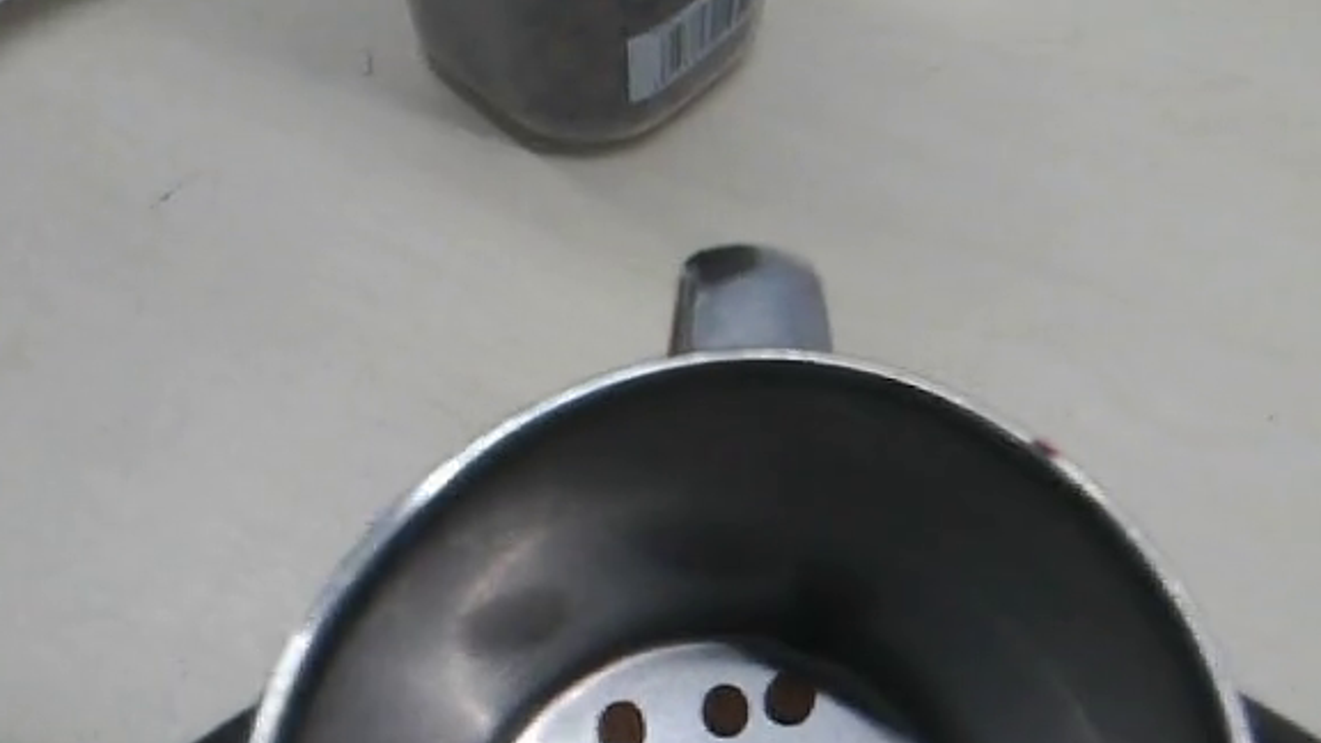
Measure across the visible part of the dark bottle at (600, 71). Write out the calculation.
Real size ≈ 5.7 cm
Opposite edges: (436, 71), (725, 71)
Size in the image = 725 - 436 = 289 px
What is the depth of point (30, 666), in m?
0.172
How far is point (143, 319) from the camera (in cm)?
20.0
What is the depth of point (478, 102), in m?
0.226
